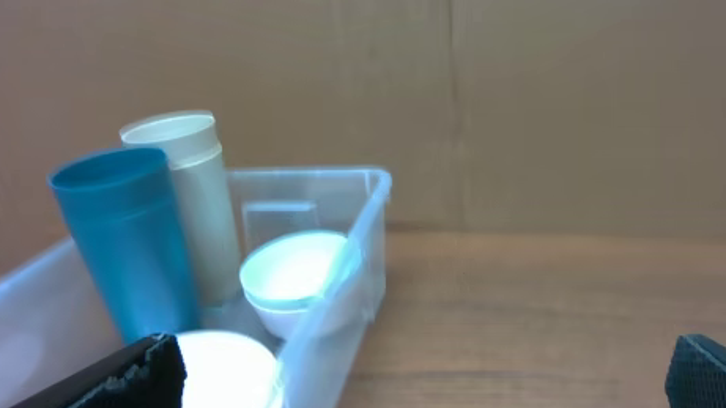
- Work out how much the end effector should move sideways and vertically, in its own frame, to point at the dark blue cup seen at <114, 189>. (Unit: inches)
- It's 9.7 in left and 4.2 in down.
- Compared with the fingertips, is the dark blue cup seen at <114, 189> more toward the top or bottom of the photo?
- The dark blue cup seen at <114, 189> is closer to the top edge than the fingertips.
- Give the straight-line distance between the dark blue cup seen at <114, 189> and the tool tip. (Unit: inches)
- That's about 15.6 in.
